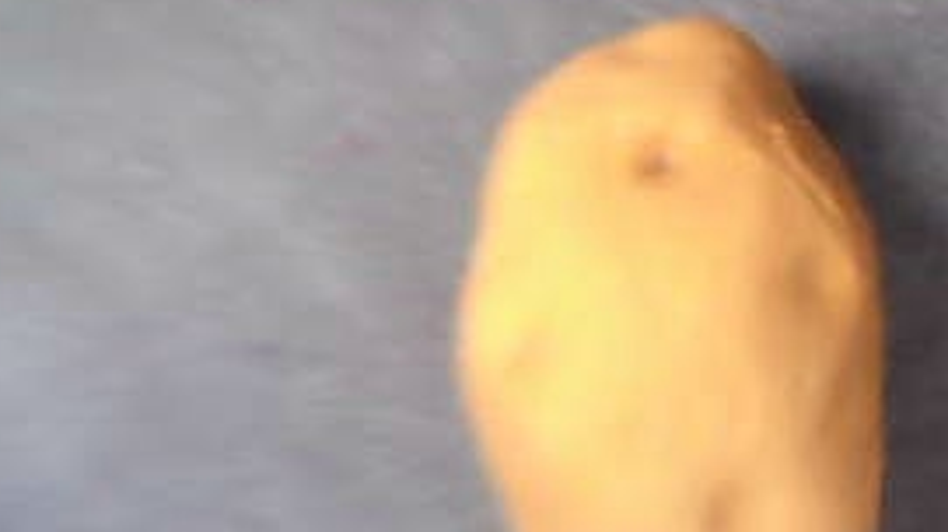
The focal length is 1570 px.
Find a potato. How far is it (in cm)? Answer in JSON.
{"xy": [676, 334], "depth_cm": 21.2}
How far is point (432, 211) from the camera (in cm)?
29.0
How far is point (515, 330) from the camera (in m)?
0.224
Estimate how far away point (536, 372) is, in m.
0.220
